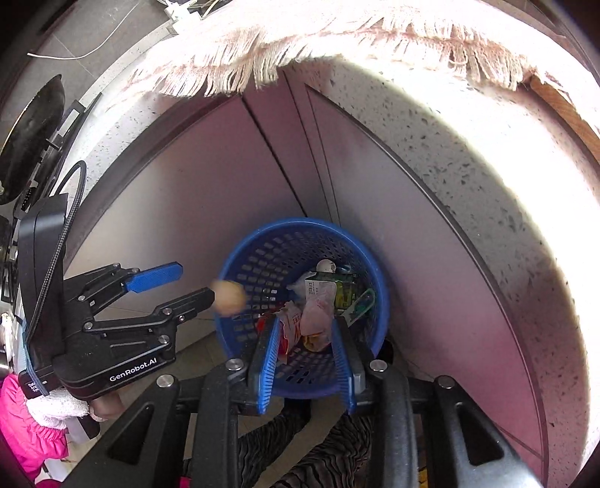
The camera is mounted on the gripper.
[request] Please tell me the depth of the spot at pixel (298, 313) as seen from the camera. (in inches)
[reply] About 17.9 inches
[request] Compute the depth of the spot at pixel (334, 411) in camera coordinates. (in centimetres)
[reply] About 66.9 centimetres
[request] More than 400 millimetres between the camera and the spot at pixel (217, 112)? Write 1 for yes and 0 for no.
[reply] 0
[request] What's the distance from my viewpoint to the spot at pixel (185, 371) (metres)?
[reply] About 0.846 metres
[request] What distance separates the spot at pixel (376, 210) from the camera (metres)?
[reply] About 0.223 metres
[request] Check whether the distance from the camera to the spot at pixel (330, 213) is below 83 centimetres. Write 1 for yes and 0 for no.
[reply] 1
